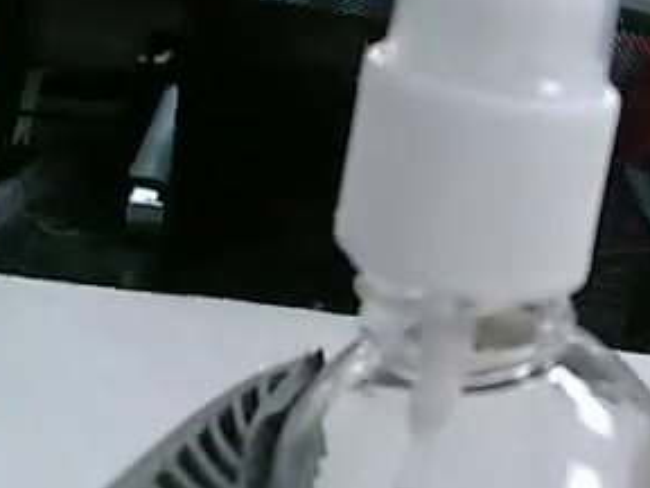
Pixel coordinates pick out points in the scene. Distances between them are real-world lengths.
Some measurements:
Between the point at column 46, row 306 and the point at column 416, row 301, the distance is 370 mm.
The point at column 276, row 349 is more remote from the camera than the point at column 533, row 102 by 369 mm.
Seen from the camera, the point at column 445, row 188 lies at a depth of 80 mm.
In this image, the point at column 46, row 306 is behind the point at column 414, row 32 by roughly 355 mm.
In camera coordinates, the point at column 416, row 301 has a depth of 86 mm.
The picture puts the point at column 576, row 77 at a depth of 79 mm.
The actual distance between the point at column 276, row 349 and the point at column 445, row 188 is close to 372 mm.
